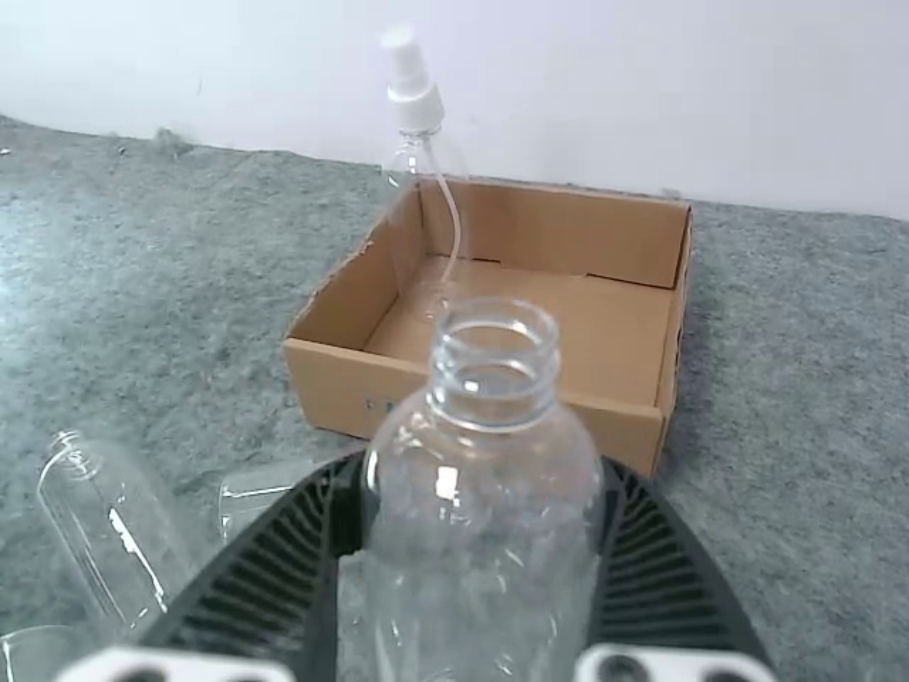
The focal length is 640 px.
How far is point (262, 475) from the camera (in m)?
0.292
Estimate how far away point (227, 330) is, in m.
0.368
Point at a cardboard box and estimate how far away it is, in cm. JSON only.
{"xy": [601, 259], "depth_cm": 37.2}
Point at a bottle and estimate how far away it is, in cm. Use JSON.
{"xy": [485, 490], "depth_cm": 11.2}
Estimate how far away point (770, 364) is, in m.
0.330
